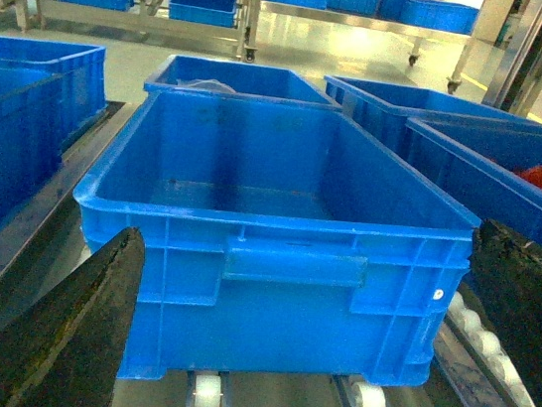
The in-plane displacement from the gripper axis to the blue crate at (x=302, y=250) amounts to 2.4 cm to the right and 11.4 cm down.
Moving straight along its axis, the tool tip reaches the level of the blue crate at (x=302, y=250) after 13.8 cm.
